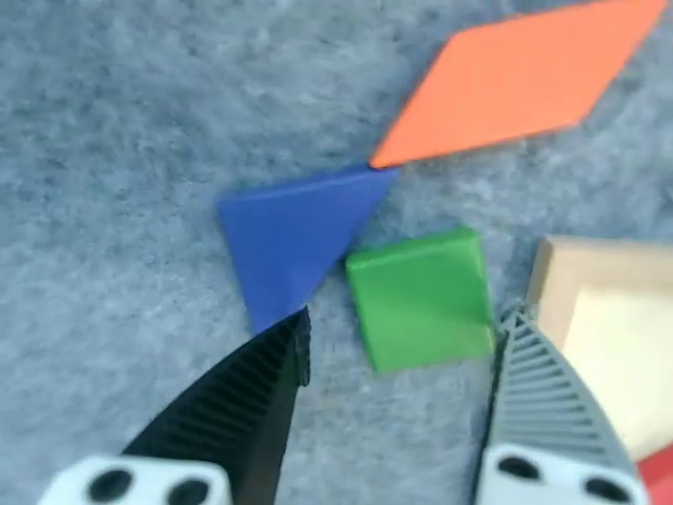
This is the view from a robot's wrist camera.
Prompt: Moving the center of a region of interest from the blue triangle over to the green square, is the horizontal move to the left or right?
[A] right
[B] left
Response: A

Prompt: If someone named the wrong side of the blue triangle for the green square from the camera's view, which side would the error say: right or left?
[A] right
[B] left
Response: B

